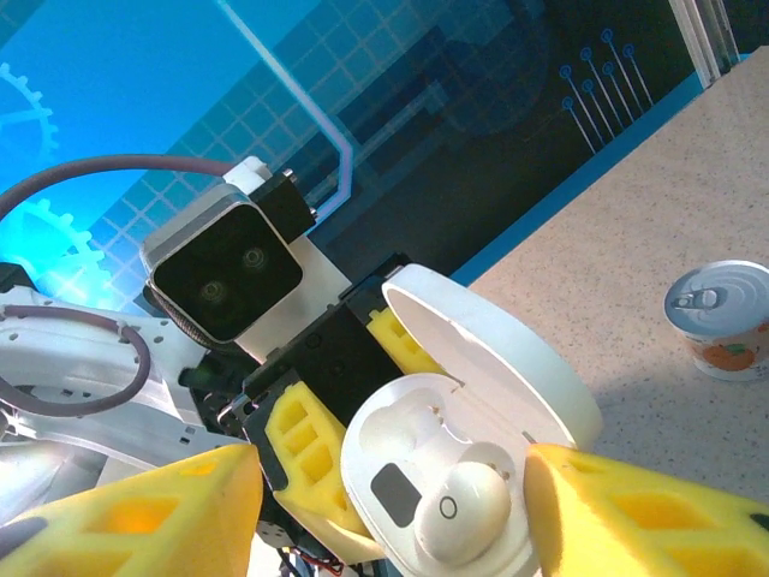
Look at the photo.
gripper advance to level with the small can seen at [719, 316]: 23.4 cm
finger alignment to the earbud seen at [462, 510]: right 1.4 cm, down 0.8 cm
the small can seen at [719, 316] lateral offset from jaws: right 24.3 cm
the case seen at [404, 452] forward separation from the fingertips along the gripper's pointing direction: 1.9 cm
